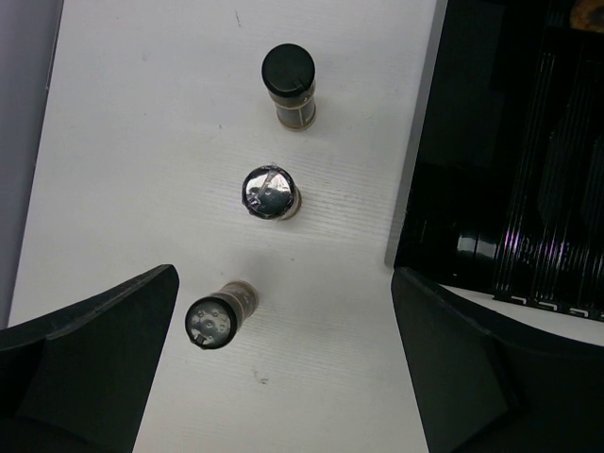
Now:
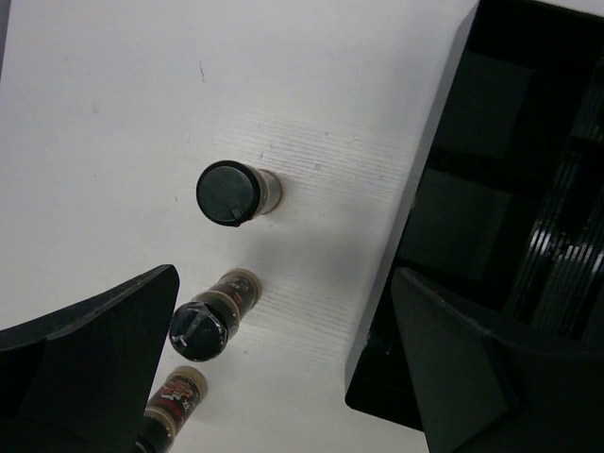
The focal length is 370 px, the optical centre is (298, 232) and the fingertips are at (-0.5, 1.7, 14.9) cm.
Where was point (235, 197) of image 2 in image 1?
[296, 70]
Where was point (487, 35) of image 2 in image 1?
out of view
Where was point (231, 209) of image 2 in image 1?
[294, 80]
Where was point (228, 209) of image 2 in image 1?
[291, 81]
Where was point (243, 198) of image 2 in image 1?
[303, 71]
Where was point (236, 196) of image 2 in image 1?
[297, 70]
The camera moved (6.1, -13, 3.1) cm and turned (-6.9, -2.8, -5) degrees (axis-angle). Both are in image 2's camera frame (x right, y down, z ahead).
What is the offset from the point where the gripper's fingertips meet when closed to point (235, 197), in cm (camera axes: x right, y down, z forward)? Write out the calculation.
Same point in image 1: (296, 70)
Lens distortion: small
Corrected for the turn = (296, 70) rotated by (6.9, 2.8, 5) degrees = (332, 15)
Parallax in y = 15 - 197 = -182 px
Pixels from centre = 15 - 232 = -217 px
Depth = (focal length * move down - pixels from centre * move ahead) / parallax = (370 * (-13) - (-217) * 3.1) / (-182) = (-4810 - (-672.7)) / (-182) = -4137.3 / (-182) = 22.7 cm
Right of the camera = (x - centre x) * depth / focal length = (235 - 298) * 22.7 / 370 = -3.9 cm
Down from the camera = (y - centre y) * depth / focal length = (197 - 232) * 22.7 / 370 = -2.1 cm
Offset = (right, down, depth) - fingertips = (-3.9, -2.1, 22.7) - (-0.5, 1.7, 14.9) = (-3.4, -3.8, 7.8) cm
Between the fingers? no
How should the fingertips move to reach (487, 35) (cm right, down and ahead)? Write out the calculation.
Same point in image 1: out of view, so can't triangulate
Estimated depth: about 28.3 cm
Right of the camera: about 14.7 cm
Down from the camera: about -15.3 cm
Offset = (right, down, depth) - fingertips = (14.7, -15.3, 28.3) - (-0.5, 1.7, 14.9) = (15.2, -17.0, 13.4) cm
Between the fingers? no
